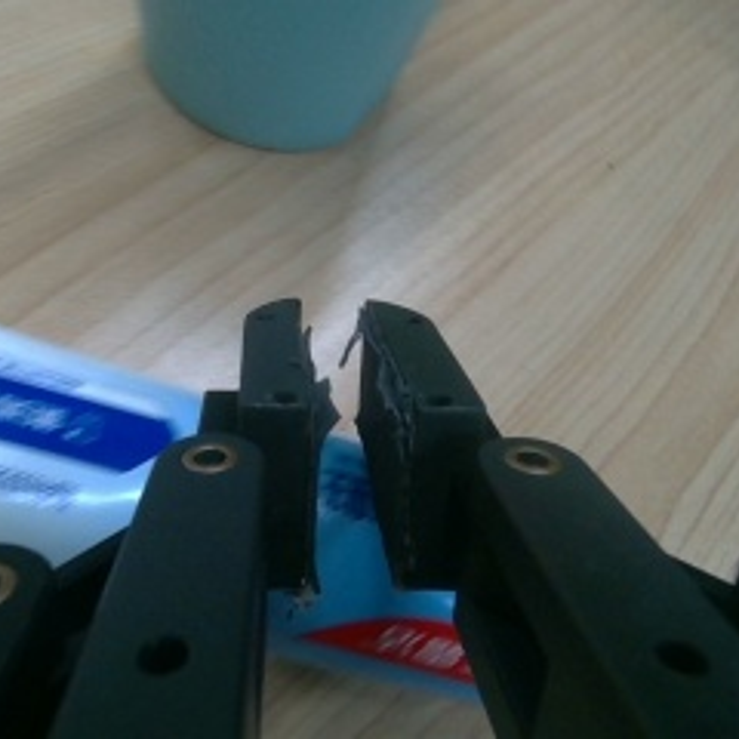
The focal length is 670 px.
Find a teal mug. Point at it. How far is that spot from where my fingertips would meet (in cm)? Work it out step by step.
Where the fingertips would meet: at (350, 407), depth ≈ 11.2 cm
Teal mug: at (284, 72), depth ≈ 14.7 cm
Forward = object depth − fingertip depth = 14.7 − 11.2 = 3.5 cm
Right of the fingertips ≈ -1.1 cm
Down from the fingertips ≈ -7.2 cm
Straight-line distance = √(forward² + right² + down²) = √(3.5² + (-1.1)² + (-7.2)²) = 8.1 cm
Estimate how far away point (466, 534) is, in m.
0.079
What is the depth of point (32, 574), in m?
0.061
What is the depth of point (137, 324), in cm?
14.5
